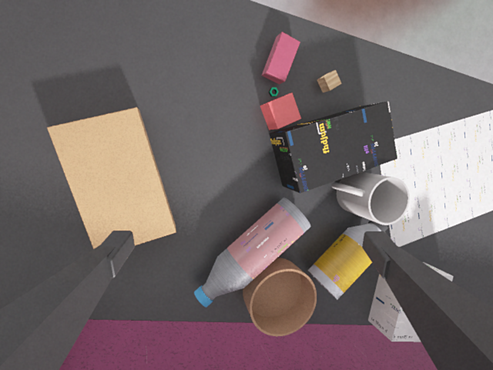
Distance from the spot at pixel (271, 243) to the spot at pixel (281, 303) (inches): 6.0
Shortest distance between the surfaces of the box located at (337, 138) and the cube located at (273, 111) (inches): 0.2
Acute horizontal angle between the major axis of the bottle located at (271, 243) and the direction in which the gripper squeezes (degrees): 39
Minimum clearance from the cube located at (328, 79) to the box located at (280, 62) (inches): 2.3
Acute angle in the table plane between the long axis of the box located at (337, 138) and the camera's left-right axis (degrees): 16
